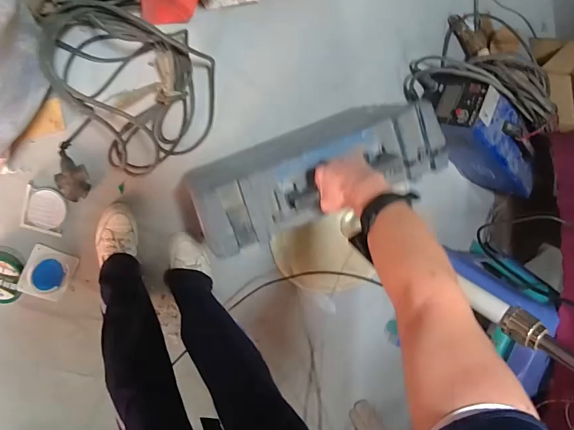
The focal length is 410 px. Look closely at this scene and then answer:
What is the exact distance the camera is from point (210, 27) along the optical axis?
77.5cm

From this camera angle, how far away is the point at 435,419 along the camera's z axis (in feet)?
0.77

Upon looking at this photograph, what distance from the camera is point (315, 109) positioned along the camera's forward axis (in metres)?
0.95

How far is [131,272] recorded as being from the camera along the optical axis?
2.510 ft

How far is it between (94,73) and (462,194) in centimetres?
113.2

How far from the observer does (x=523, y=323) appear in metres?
0.56

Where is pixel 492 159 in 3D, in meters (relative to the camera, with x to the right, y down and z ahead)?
(0.537, -0.127, 0.968)

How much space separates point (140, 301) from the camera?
0.73 metres

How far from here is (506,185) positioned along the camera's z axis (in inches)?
41.24

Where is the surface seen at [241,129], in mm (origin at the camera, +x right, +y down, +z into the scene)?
(-97, -186, 875)

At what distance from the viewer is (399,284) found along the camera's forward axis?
14.05 inches

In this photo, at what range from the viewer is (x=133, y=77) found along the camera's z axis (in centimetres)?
73.9

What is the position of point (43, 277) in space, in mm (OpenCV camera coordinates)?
(-497, 145, 743)
